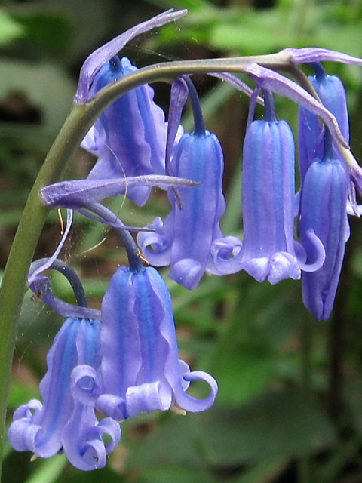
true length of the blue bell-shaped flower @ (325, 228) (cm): 1.7
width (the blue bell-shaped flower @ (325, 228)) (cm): 0.5
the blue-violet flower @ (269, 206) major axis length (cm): 1.9
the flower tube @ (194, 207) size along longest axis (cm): 2.0
